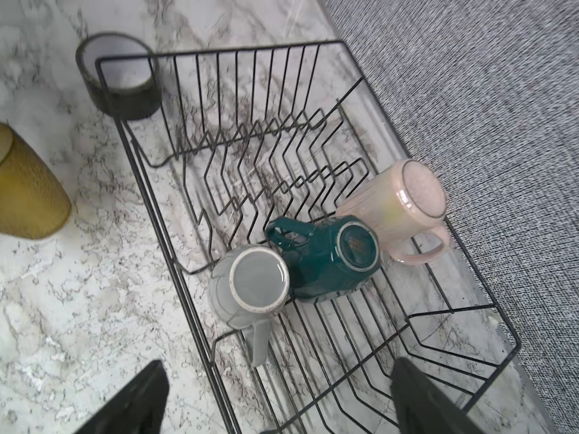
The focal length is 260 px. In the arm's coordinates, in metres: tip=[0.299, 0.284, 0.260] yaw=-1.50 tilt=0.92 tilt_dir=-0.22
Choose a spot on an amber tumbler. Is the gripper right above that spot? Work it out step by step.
Amber tumbler: pixel (1, 189)
Where the gripper would land: (208, 356)
Error right in the picture ≈ -0.197 m
Error up in the picture ≈ 0.123 m
Picture right, in the arm's axes = (cos(yaw), sin(yaw)) = (cos(-1.50), sin(-1.50)) = (0.071, -0.997)
Picture up, in the arm's axes = (-sin(yaw), cos(yaw)) = (0.997, 0.071)
Move = error right · picture right + error up · picture up = -0.197 · (0.071, -0.997) + 0.123 · (0.997, 0.071) = (0.109, 0.205) m
Goal = tip + move = (0.299, 0.284) + (0.109, 0.205) = (0.408, 0.489) m
Length of the move = √(0.109² + 0.205²) = 0.232 m
Lined up (within 0.02 m)? 0.232 ≥ 0.02, so no
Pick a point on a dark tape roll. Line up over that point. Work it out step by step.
Dark tape roll: pixel (137, 96)
Where the gripper would land: (208, 356)
Error right in the picture ≈ -0.128 m
Error up in the picture ≈ 0.289 m
Picture right, in the arm's axes = (cos(yaw), sin(yaw)) = (cos(-1.50), sin(-1.50)) = (0.071, -0.997)
Picture up, in the arm's axes = (-sin(yaw), cos(yaw)) = (0.997, 0.071)
Move = error right · picture right + error up · picture up = -0.128 · (0.071, -0.997) + 0.289 · (0.997, 0.071) = (0.279, 0.148) m
Goal = tip + move = (0.299, 0.284) + (0.279, 0.148) = (0.578, 0.432) m
Length of the move = √(0.279² + 0.148²) = 0.316 m
Lined up to begin with (within 0.02 m)? 0.316 ≥ 0.02, so no
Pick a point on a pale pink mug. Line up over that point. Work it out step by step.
Pale pink mug: pixel (400, 202)
Where the gripper would land: (208, 356)
Error right in the picture ≈ 0.180 m
Error up in the picture ≈ 0.151 m
Picture right, in the arm's axes = (cos(yaw), sin(yaw)) = (cos(-1.50), sin(-1.50)) = (0.071, -0.997)
Picture up, in the arm's axes = (-sin(yaw), cos(yaw)) = (0.997, 0.071)
Move = error right · picture right + error up · picture up = 0.180 · (0.071, -0.997) + 0.151 · (0.997, 0.071) = (0.163, -0.169) m
Goal = tip + move = (0.299, 0.284) + (0.163, -0.169) = (0.462, 0.115) m
Length of the move = √(0.163² + (-0.169)²) = 0.235 m
Lined up to begin with (within 0.02 m)? 0.235 ≥ 0.02, so no
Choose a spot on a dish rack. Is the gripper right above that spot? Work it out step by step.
Dish rack: pixel (296, 142)
Where the gripper would land: (208, 356)
Error right in the picture ≈ 0.114 m
Error up in the picture ≈ 0.318 m
Picture right, in the arm's axes = (cos(yaw), sin(yaw)) = (cos(-1.50), sin(-1.50)) = (0.071, -0.997)
Picture up, in the arm's axes = (-sin(yaw), cos(yaw)) = (0.997, 0.071)
Move = error right · picture right + error up · picture up = 0.114 · (0.071, -0.997) + 0.318 · (0.997, 0.071) = (0.325, -0.091) m
Goal = tip + move = (0.299, 0.284) + (0.325, -0.091) = (0.624, 0.193) m
Length of the move = √(0.325² + (-0.091)²) = 0.337 m
Lined up (within 0.02 m)? 0.337 ≥ 0.02, so no
